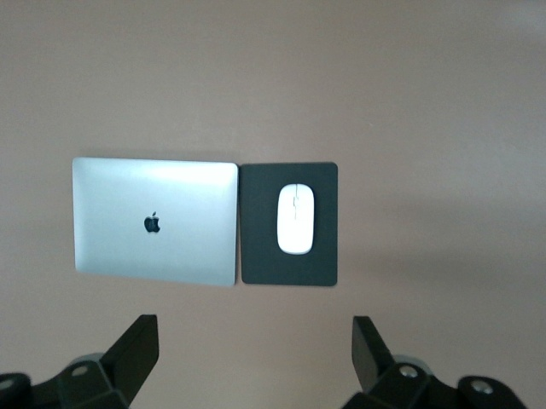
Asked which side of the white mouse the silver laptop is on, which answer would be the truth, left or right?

Left

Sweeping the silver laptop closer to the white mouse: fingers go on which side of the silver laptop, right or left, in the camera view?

Left

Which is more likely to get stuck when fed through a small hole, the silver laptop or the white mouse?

The silver laptop

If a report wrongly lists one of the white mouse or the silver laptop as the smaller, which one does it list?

The silver laptop

